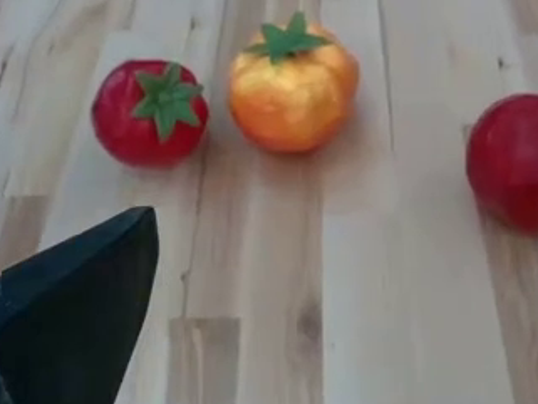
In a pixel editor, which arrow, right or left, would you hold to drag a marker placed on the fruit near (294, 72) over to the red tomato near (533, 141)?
right
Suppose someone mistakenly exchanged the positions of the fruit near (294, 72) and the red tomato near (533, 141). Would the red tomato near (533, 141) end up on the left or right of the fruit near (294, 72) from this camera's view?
left
